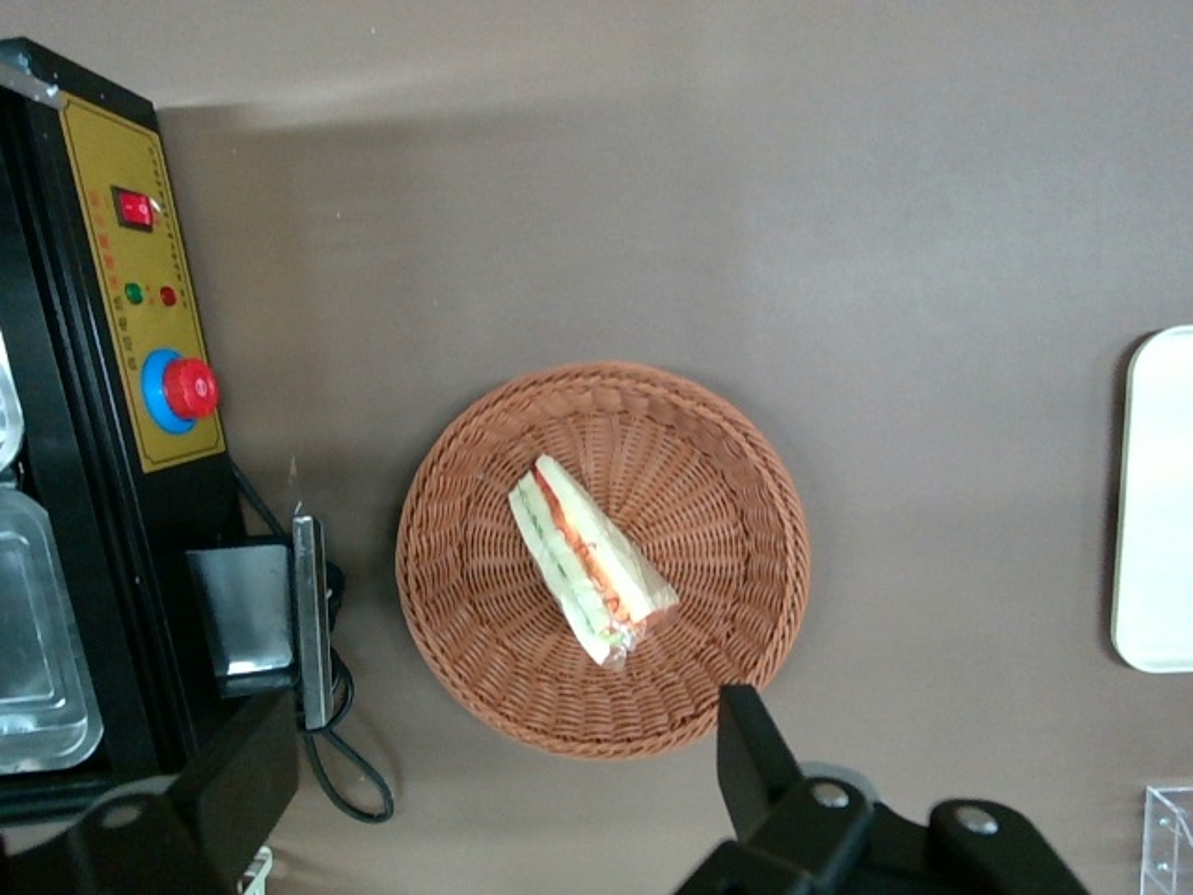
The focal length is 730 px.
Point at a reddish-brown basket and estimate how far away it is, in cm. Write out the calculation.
Position in the image: (690, 480)
Edges: (397, 560), (808, 560)
Size in pixels = 808 - 397 = 411 px
Actual size ~ 28.9 cm
Distance from the camera = focal length * actual size / size in pixels = 730 * 28.9 / 411 = 51.3 cm
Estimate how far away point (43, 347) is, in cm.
40.8
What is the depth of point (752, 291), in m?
0.530
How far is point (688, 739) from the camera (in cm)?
52.8
